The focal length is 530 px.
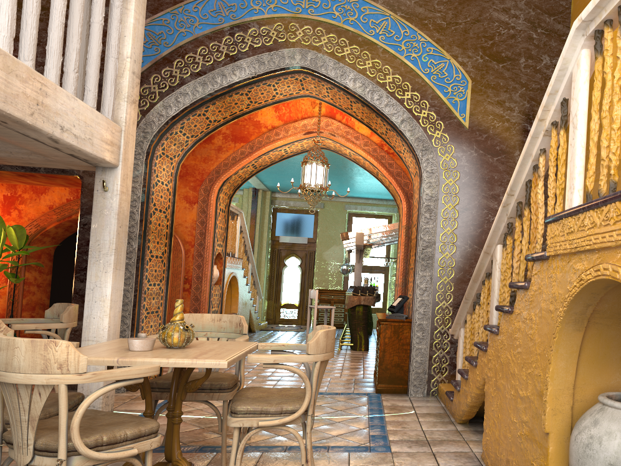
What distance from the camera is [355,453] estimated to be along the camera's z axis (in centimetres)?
463

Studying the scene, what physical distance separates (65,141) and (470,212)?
4.79 metres

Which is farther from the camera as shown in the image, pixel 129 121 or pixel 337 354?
pixel 337 354

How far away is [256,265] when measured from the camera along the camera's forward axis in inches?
711

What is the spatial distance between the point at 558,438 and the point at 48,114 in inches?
163

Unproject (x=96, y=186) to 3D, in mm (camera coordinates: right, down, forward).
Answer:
(-1892, -403, 5480)

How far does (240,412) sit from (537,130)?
9.11 ft

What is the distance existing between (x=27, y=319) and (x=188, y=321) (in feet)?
6.56

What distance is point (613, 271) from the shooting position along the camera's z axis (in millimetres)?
2144

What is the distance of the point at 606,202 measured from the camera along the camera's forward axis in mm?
2265

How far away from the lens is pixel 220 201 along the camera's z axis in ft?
36.8

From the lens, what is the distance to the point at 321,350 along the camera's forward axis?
373 cm

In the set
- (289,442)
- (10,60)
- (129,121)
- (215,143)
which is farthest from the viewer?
(215,143)

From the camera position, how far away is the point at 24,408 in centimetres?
295

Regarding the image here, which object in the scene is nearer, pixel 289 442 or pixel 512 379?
pixel 512 379

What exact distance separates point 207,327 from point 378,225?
13.7 metres

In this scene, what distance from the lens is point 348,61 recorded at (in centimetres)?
758

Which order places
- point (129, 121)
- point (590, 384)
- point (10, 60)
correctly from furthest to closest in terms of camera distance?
1. point (129, 121)
2. point (10, 60)
3. point (590, 384)

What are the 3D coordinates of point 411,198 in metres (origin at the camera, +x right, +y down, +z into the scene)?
(1.96, -0.70, 10.50)

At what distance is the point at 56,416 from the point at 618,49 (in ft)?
12.1

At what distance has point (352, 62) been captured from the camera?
24.8 feet

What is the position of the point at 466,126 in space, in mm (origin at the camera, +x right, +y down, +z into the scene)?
(2133, -1521, 7323)
